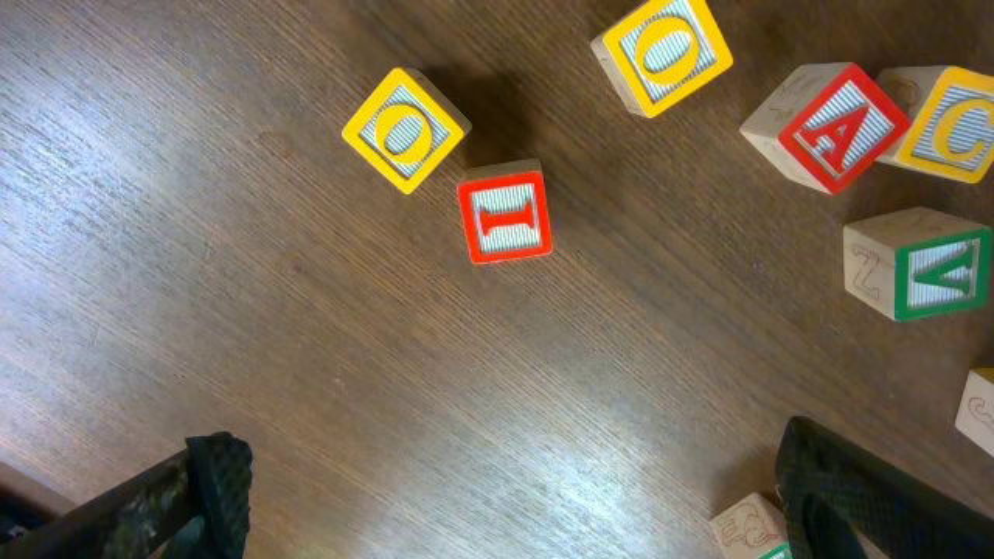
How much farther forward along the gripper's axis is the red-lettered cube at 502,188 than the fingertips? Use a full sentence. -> The gripper's remaining advance to be level with the red-lettered cube at 502,188 is 0.097 metres.
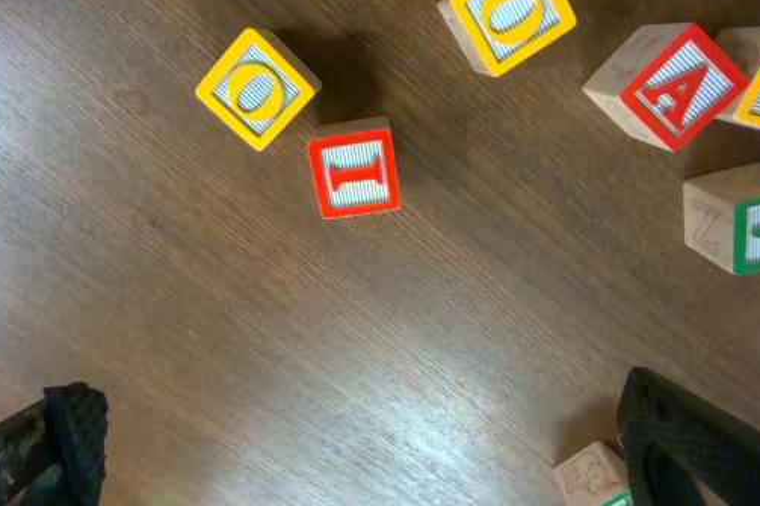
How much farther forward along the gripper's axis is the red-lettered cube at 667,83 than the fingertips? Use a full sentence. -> The gripper's remaining advance to be level with the red-lettered cube at 667,83 is 0.093 metres.
